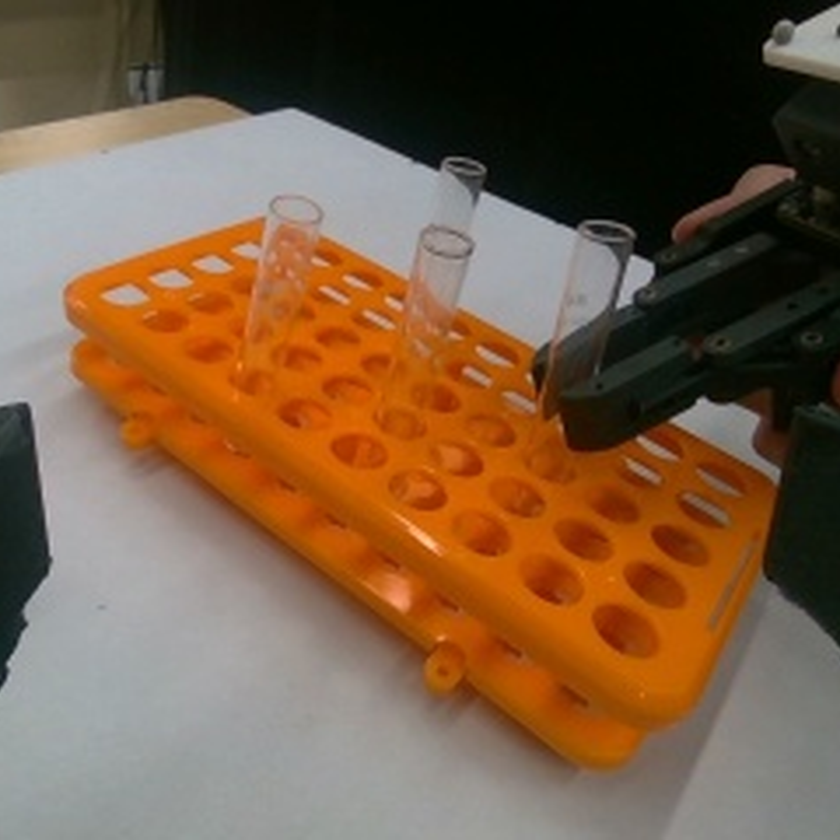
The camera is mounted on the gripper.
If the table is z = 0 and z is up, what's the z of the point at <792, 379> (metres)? Its height is 0.101 metres.
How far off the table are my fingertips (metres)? The tips are 0.132 metres up.
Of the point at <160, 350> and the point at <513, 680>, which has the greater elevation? The point at <160, 350> is higher.
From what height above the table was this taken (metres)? It's 0.201 metres up.
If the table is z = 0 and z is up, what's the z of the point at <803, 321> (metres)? Its height is 0.113 metres.
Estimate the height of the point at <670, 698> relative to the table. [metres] It's 0.049 metres up.
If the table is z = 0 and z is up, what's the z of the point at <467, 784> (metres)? It's 0.000 metres up.
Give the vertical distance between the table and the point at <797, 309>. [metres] Its height is 0.114 metres.
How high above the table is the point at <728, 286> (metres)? It's 0.105 metres up.
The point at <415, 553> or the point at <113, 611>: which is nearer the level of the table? The point at <113, 611> is lower.
